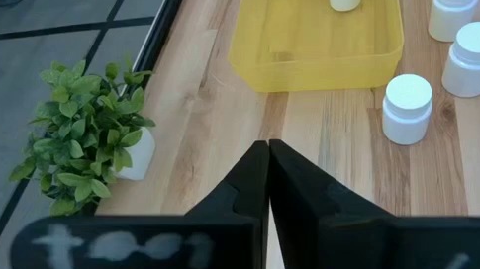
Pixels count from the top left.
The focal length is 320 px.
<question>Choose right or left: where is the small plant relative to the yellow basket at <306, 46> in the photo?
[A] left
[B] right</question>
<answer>[A] left</answer>
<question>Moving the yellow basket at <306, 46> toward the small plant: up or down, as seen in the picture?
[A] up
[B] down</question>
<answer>[B] down</answer>
